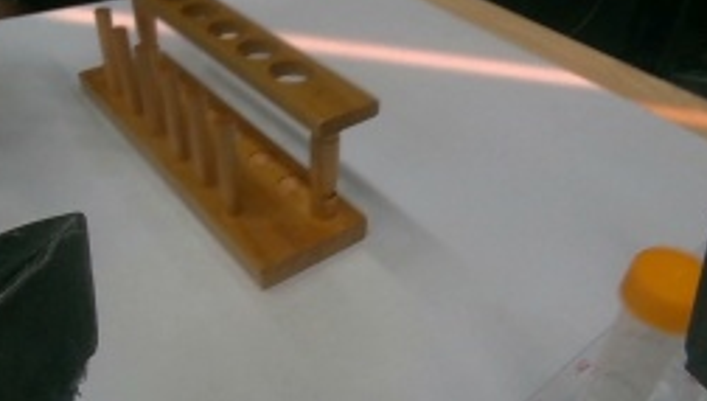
shallower of the orange-capped tube at column 660, row 284 and the spot at pixel column 265, row 197: The orange-capped tube at column 660, row 284.
the spot at pixel column 674, row 51 depth: 163.0cm.
the spot at pixel column 638, row 186 camera range: 38.7cm.
the spot at pixel column 649, row 290 depth estimate: 15.1cm.
farther target (the spot at pixel column 520, row 183, the spot at pixel column 203, row 172): The spot at pixel column 520, row 183.
point-to-point distance the orange-capped tube at column 660, row 284–the spot at pixel column 649, row 290: 0.3cm.
